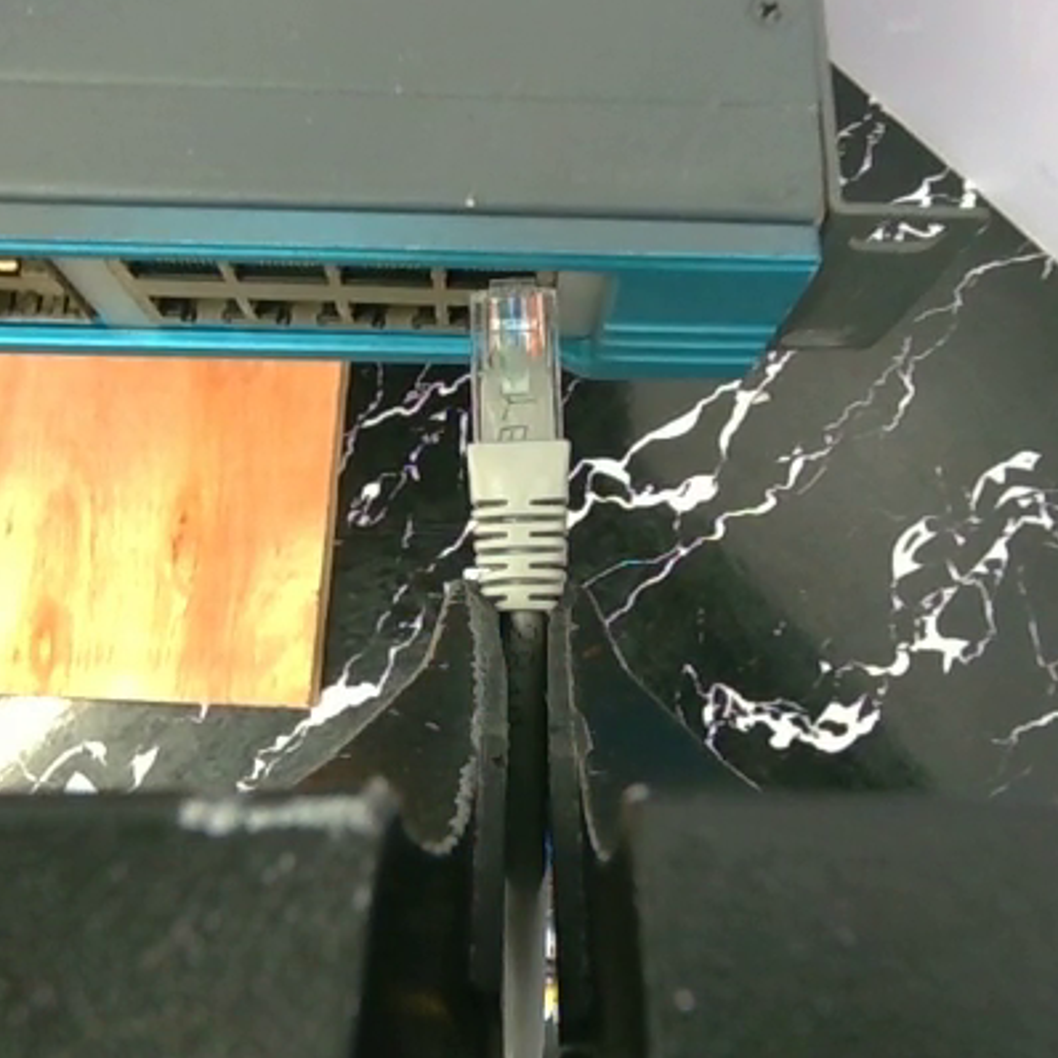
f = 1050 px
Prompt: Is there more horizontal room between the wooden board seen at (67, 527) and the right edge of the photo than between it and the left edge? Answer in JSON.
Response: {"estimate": "yes"}

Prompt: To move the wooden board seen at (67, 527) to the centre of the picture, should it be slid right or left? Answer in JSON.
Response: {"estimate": "right"}

